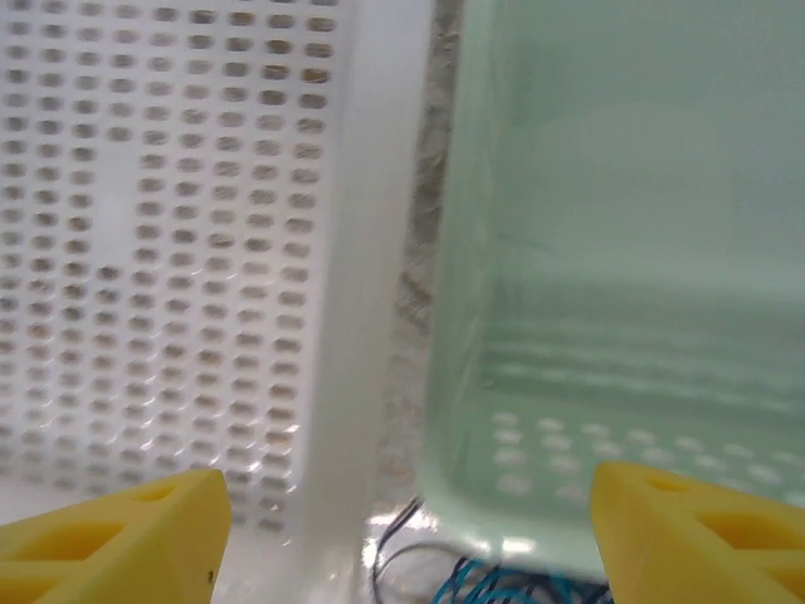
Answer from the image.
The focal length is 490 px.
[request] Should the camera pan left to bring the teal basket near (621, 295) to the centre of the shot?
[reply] no
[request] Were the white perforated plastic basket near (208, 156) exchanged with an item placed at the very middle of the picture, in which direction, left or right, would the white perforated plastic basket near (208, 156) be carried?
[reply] right
